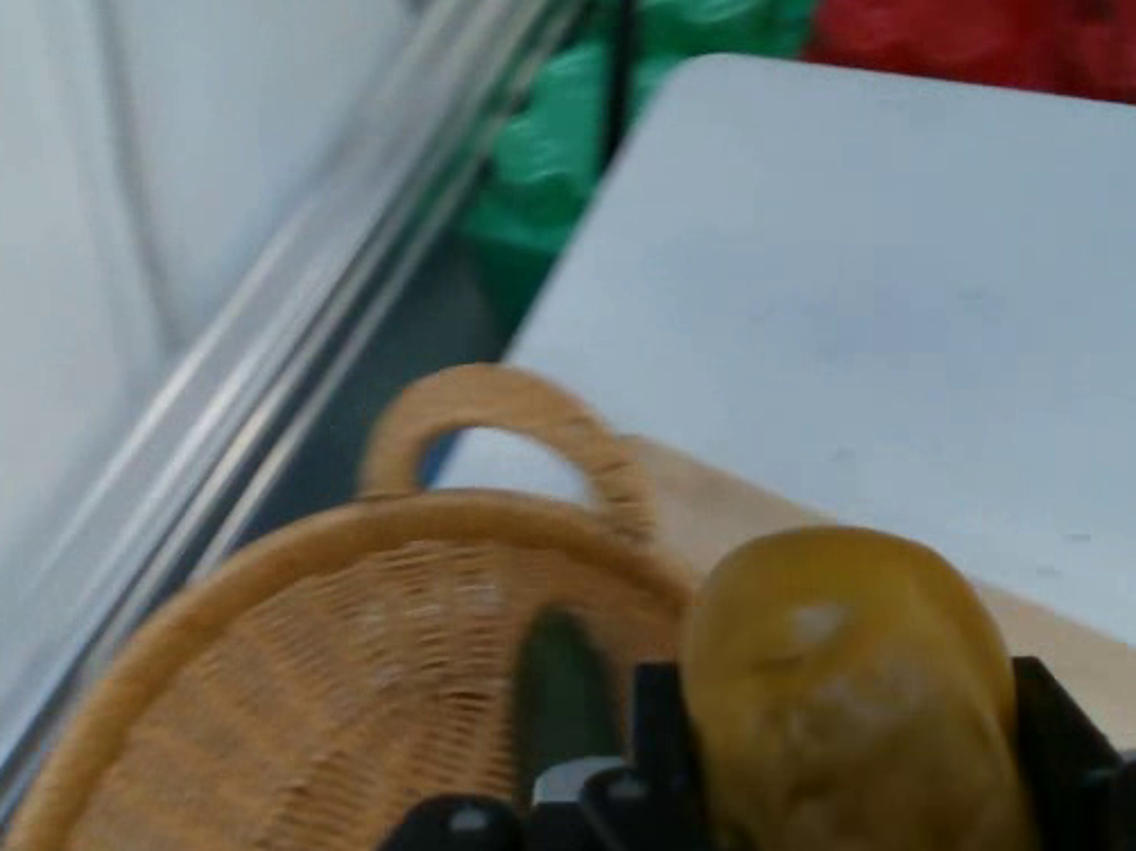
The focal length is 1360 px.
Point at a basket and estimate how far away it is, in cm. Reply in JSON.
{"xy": [270, 727], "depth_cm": 51.3}
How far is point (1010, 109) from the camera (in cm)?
67.7
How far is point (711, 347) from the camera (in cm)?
63.1
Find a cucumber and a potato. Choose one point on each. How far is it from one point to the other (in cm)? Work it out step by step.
Cucumber: at (566, 691), depth ≈ 47.4 cm
Potato: at (861, 732), depth ≈ 14.8 cm
Difference across the image ≈ 5.6 cm
Depth difference = 47.4 - 14.8 = 32.6 cm
Distance = sqrt(difference across the image^2 + depth difference^2) = sqrt(5.6^2 + 32.6^2) = 33.1 cm
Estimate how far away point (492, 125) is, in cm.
82.9
